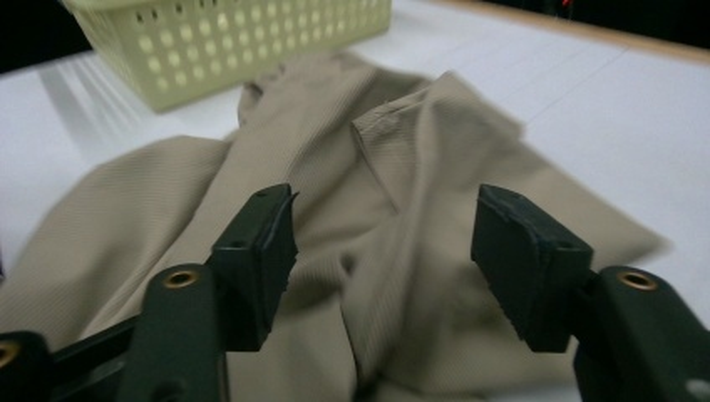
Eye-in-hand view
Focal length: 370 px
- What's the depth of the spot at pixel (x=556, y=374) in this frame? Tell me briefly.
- 12.1 cm or so.
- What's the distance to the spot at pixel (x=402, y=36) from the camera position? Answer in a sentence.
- The camera is 39.6 cm from the spot at pixel (x=402, y=36).
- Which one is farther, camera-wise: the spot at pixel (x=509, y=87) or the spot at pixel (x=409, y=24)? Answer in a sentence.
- The spot at pixel (x=409, y=24) lies farther out.
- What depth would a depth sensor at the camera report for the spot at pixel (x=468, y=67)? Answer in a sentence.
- I'd say 33.2 cm.
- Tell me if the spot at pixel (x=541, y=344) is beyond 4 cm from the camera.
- yes
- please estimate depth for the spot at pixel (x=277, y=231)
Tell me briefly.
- Around 8.3 cm.
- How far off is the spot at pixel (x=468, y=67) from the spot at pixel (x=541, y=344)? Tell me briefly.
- 30.6 cm
